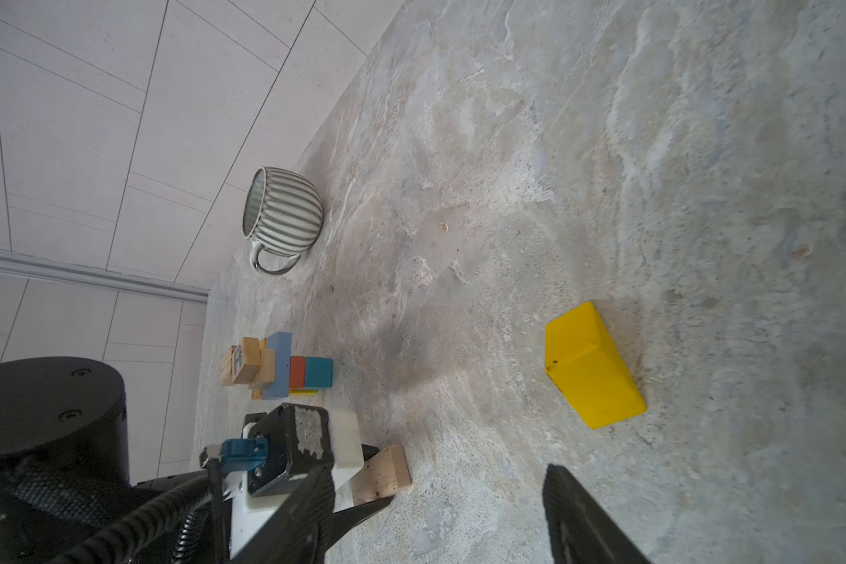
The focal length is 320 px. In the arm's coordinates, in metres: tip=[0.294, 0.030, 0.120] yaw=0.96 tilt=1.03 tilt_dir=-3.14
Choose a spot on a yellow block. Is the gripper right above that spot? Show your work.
Yellow block: at (593, 365)
Where the gripper would land: (572, 451)
Offset right in the picture ≈ 0.025 m
Offset up in the picture ≈ 0.038 m
Picture right, in the arm's axes = (cos(yaw), sin(yaw)) = (cos(0.96), sin(0.96)) = (0.574, 0.819)
Picture up, in the arm's axes = (-sin(yaw), cos(yaw)) = (-0.819, 0.574)
Move = offset right * picture right + offset up * picture up = 0.025 * (0.574, 0.819) + 0.038 * (-0.819, 0.574) = (-0.017, 0.042) m
Target = tip + move = (0.294, 0.030) + (-0.017, 0.042) = (0.277, 0.072) m
Distance to move = sqrt((-0.017)^2 + 0.042^2) = 0.045 m
Lined up (within 0.02 m)? 0.045 >= 0.02, so no
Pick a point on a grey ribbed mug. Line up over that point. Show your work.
Grey ribbed mug: at (284, 219)
Where the gripper would land: (572, 451)
Offset right in the picture ≈ -0.286 m
Offset up in the picture ≈ 0.225 m
Picture right, in the arm's axes = (cos(yaw), sin(yaw)) = (cos(0.96), sin(0.96)) = (0.574, 0.819)
Picture up, in the arm's axes = (-sin(yaw), cos(yaw)) = (-0.819, 0.574)
Move = offset right * picture right + offset up * picture up = -0.286 * (0.574, 0.819) + 0.225 * (-0.819, 0.574) = (-0.348, -0.105) m
Target = tip + move = (0.294, 0.030) + (-0.348, -0.105) = (-0.054, -0.075) m
Distance to move = sqrt((-0.348)^2 + (-0.105)^2) = 0.363 m
Already lined up (within 0.02 m)? 0.363 >= 0.02, so no
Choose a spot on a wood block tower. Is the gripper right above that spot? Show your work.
Wood block tower: at (277, 365)
Where the gripper would land: (572, 451)
Offset right in the picture ≈ -0.251 m
Offset up in the picture ≈ 0.060 m
Picture right, in the arm's axes = (cos(yaw), sin(yaw)) = (cos(0.96), sin(0.96)) = (0.574, 0.819)
Picture up, in the arm's axes = (-sin(yaw), cos(yaw)) = (-0.819, 0.574)
Move = offset right * picture right + offset up * picture up = -0.251 * (0.574, 0.819) + 0.060 * (-0.819, 0.574) = (-0.193, -0.171) m
Target = tip + move = (0.294, 0.030) + (-0.193, -0.171) = (0.101, -0.141) m
Distance to move = sqrt((-0.193)^2 + (-0.171)^2) = 0.258 m
Lined up (within 0.02 m)? 0.258 >= 0.02, so no
